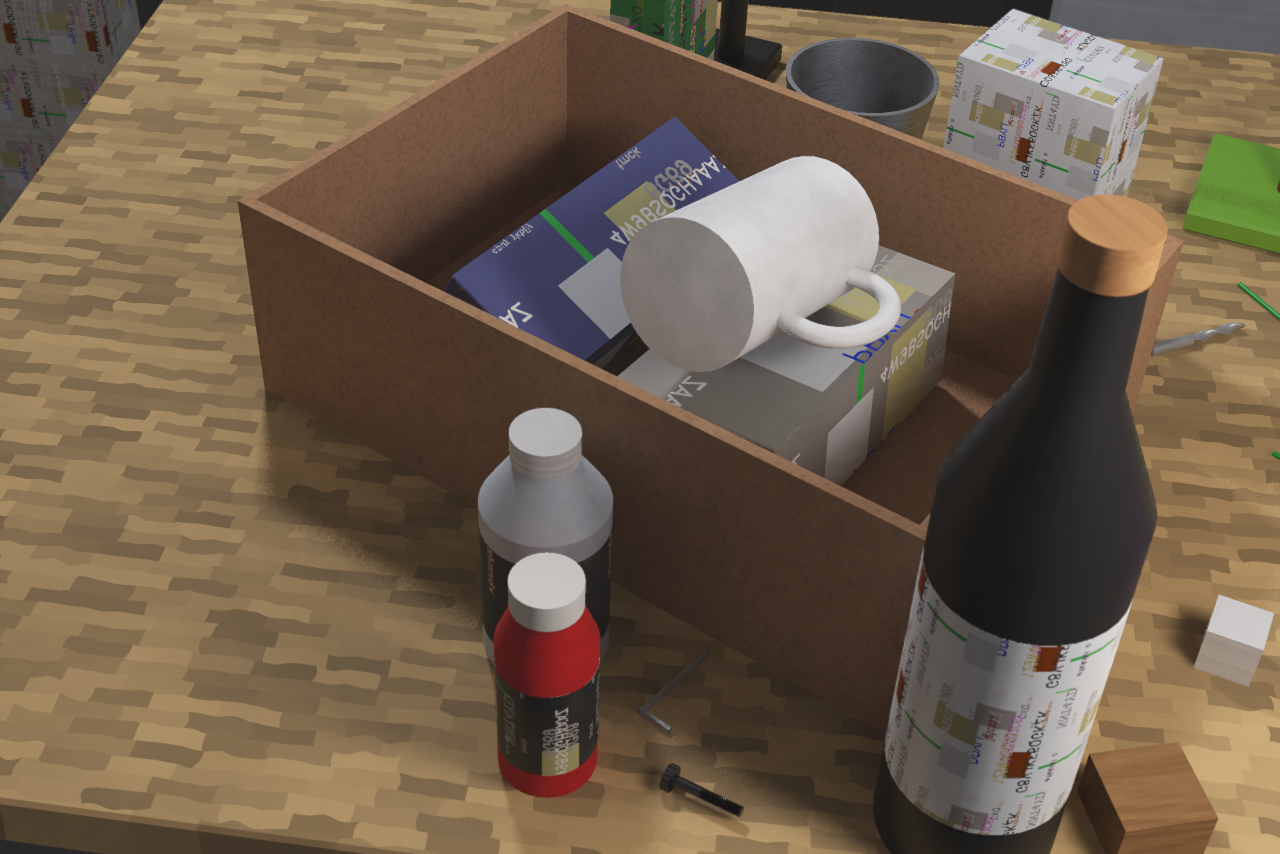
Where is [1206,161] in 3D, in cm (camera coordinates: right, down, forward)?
(35.9, -16.8, 109.0)

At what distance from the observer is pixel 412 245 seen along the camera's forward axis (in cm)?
96.1

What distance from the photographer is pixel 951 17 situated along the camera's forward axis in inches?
80.67

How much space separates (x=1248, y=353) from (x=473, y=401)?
1.475ft

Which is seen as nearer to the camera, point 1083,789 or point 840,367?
point 1083,789

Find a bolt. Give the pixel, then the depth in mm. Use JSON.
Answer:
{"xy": [696, 790], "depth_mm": 720}

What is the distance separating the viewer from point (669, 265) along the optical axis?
30.28 inches

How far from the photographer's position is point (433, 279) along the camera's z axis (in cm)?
98.9

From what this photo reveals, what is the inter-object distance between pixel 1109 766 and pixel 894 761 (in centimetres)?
9.9

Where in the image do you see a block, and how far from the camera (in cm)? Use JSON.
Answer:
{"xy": [1146, 801], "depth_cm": 70.1}

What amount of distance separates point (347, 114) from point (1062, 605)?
690 millimetres

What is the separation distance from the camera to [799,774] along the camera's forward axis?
73.7cm

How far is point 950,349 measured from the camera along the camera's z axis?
37.58 inches

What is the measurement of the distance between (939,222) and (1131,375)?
12.9 centimetres

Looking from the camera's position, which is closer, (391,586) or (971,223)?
(391,586)

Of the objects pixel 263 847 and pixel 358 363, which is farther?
pixel 358 363

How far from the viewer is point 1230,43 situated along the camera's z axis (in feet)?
8.202

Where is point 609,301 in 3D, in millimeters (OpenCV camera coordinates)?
(-15, -64, 873)

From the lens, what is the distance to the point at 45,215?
102.9cm
